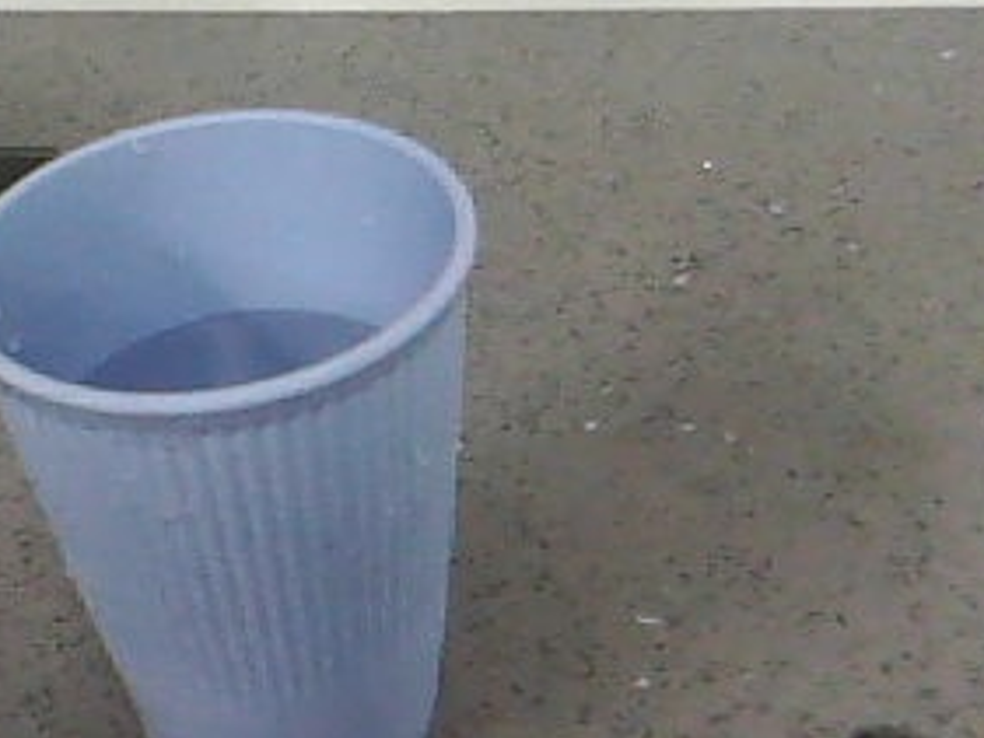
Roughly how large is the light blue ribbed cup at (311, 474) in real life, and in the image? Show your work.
True size ≈ 11.9 cm
Edge pixels: (148, 128), (430, 726)
Size in pixels = √((430 − 148)² + (726 − 128)²) = 661 px
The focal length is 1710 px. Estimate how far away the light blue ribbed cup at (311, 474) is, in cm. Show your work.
Distance = focal length × true size ÷ size in pixels = 1710 × 11.9 ÷ 661 = 30.8 cm
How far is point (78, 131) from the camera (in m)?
0.517
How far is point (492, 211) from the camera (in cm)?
46.0
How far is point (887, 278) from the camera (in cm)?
41.7
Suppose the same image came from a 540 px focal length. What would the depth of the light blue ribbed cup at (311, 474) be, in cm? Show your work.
Distance = focal length × true size ÷ size in pixels = 540 × 11.9 ÷ 661 = 9.7 cm
